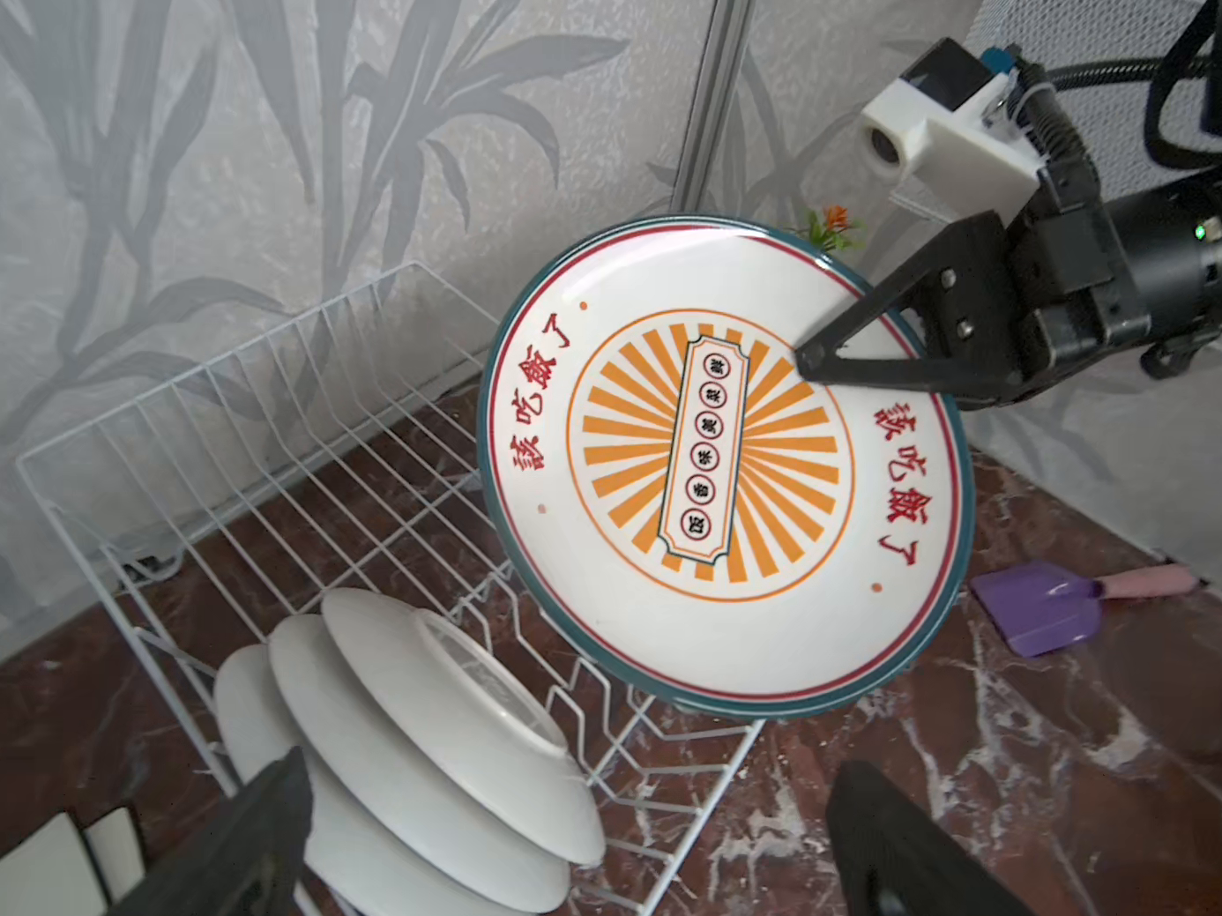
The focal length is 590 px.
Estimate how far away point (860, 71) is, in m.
0.629
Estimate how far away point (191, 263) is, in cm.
41.5
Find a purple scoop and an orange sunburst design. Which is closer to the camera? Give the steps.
Purple scoop: pixel (1044, 609), depth ≈ 50.7 cm
Orange sunburst design: pixel (724, 477), depth ≈ 25.0 cm
Compare the depths: 25.0 < 50.7
Closer: orange sunburst design
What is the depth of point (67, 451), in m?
0.419
